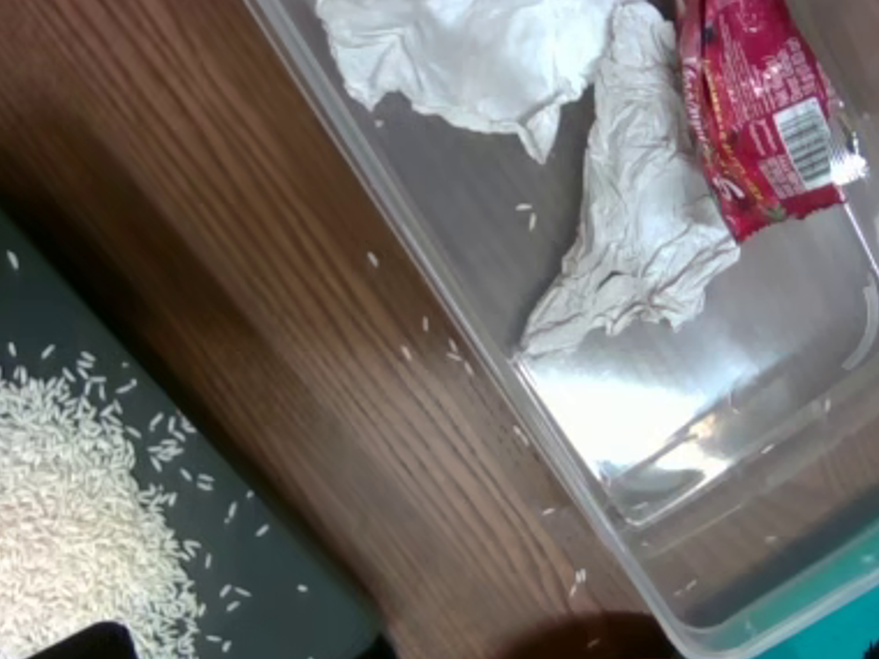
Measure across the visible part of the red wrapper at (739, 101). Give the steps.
Actual span: about 5.4 cm
Endpoints: (691, 116), (824, 76)
Apparent span = sqrt((824 - 691)^2 + (116 - 76)^2) = 139 px
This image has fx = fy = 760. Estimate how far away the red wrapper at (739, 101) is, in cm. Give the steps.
Depth = focal length * actual span / apparent span = 760 * 5.4 / 139 = 29.5 cm
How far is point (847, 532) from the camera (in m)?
0.362
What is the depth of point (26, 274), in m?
0.290
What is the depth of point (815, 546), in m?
0.361
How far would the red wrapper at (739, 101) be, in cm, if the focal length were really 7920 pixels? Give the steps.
Depth = focal length * actual span / apparent span = 7920 * 5.4 / 139 = 307.7 cm
